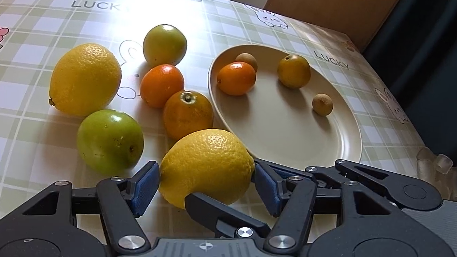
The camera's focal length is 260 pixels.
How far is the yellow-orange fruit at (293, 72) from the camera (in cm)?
32.1
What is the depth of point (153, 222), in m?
0.16
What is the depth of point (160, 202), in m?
0.17
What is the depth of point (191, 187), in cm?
13.3
